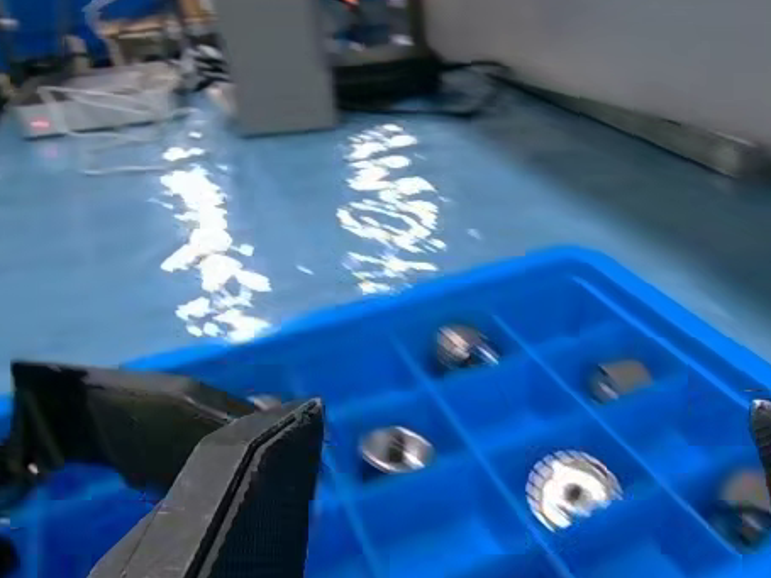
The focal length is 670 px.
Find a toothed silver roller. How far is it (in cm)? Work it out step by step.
Position in the image: (570, 483)
Endpoints: (531, 505), (605, 466)
Apparent size = √((605 − 531)² + (505 − 466)²) = 84 px
Actual size ≈ 3.3 cm
Depth = focal length × actual size / apparent size = 670 × 3.3 / 84 = 26.3 cm
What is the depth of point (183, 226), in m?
0.589
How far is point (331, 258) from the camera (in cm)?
51.5
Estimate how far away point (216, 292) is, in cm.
48.1
